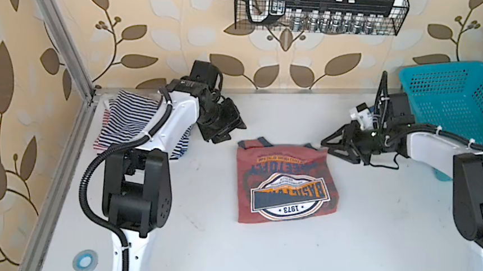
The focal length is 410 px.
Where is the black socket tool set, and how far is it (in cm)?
(324, 5), 84.5 cm
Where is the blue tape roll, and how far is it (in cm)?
(86, 261), 90.3 cm
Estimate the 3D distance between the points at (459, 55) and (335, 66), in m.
0.351
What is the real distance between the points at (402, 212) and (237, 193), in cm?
39.6
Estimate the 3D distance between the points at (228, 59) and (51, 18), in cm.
46.5
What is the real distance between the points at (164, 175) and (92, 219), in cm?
11.9
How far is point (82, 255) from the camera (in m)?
0.910
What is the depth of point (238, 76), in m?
1.230
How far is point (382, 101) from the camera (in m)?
0.893
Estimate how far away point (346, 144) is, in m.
0.938
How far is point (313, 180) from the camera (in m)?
0.975
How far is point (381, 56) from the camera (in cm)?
117.1
